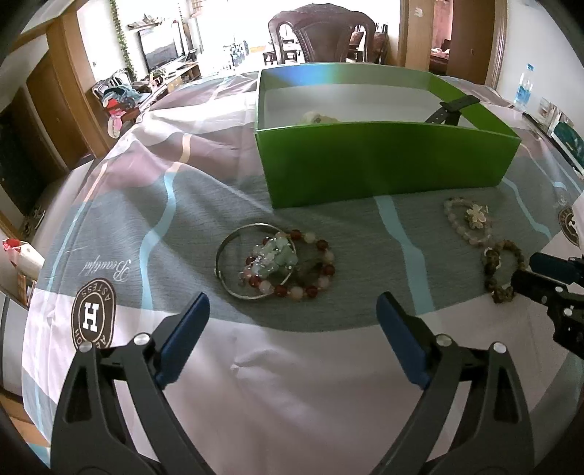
**Question:** Say which is nearer to the lens: pixel (x=350, y=162) or pixel (x=218, y=117).
**Answer:** Between pixel (x=350, y=162) and pixel (x=218, y=117), the one closer to the camera is pixel (x=350, y=162).

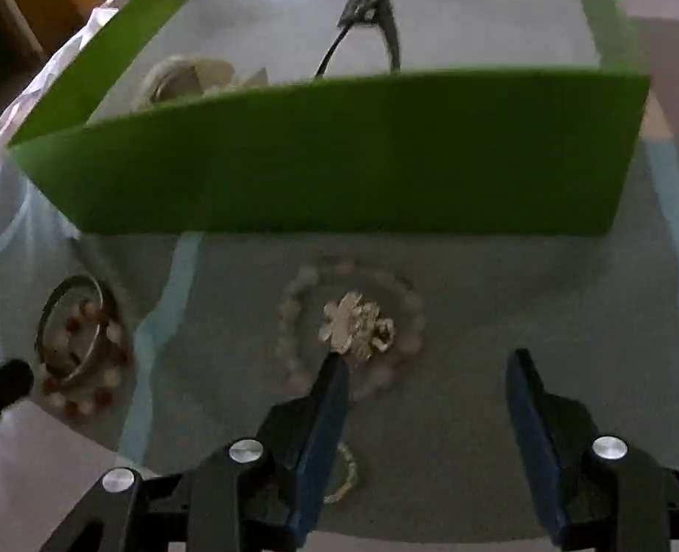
**Question:** Say which is nearer to the lens: pixel (x=229, y=532) or pixel (x=323, y=112).
**Answer:** Between pixel (x=229, y=532) and pixel (x=323, y=112), the one closer to the camera is pixel (x=229, y=532).

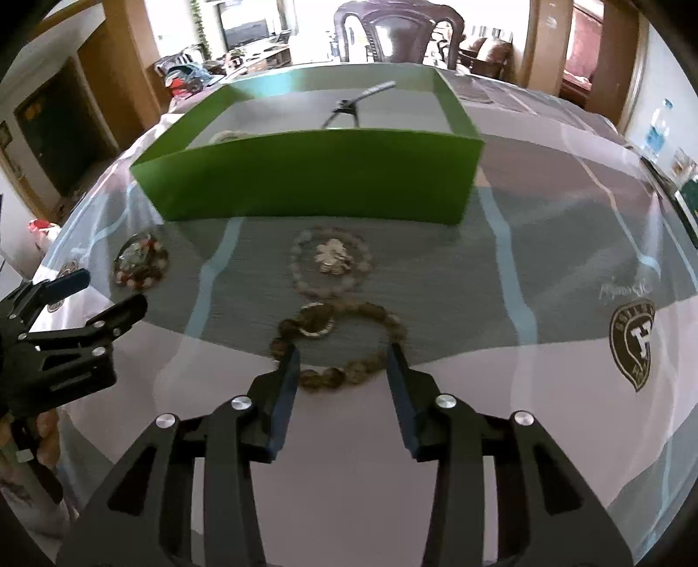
**Question:** Say which is nearer to the lens: pixel (x=259, y=386) or pixel (x=352, y=147).
**Answer:** Between pixel (x=259, y=386) and pixel (x=352, y=147), the one closer to the camera is pixel (x=259, y=386).

